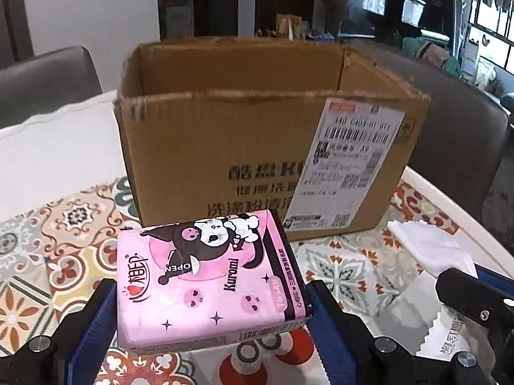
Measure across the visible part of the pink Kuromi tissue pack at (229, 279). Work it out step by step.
True size: about 6.9 cm
Endpoints: (117, 296), (297, 269)
Size in pixels = sqrt((297 - 117)^2 + (296 - 269)^2) = 182 px
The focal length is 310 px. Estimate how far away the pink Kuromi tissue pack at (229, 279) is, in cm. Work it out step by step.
Distance from the camera = focal length * true size / size in pixels = 310 * 6.9 / 182 = 11.8 cm
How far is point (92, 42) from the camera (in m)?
1.144
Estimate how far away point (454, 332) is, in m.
0.112
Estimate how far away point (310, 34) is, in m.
2.224
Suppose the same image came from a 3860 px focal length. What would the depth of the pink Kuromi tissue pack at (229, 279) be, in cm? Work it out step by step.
Distance from the camera = focal length * true size / size in pixels = 3860 * 6.9 / 182 = 146.3 cm
